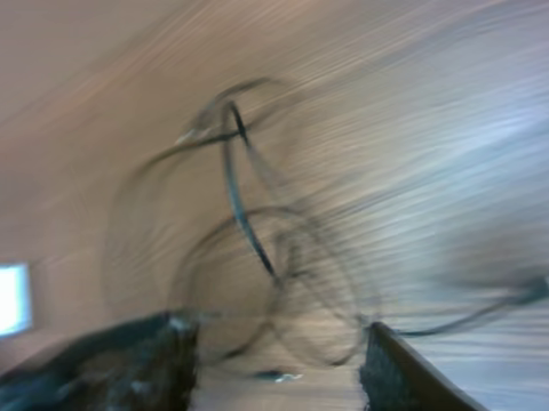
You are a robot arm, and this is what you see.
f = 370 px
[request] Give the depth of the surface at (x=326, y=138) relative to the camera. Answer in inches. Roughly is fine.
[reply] 14 in.
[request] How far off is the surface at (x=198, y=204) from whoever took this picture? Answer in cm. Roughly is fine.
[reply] 43 cm, roughly.
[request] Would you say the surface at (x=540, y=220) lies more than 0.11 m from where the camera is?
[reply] yes
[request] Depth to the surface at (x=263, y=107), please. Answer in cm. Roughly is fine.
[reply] The depth is 39 cm.
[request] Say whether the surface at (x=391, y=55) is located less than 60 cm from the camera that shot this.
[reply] yes
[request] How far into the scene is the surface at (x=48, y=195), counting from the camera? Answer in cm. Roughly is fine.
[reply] Close to 59 cm.
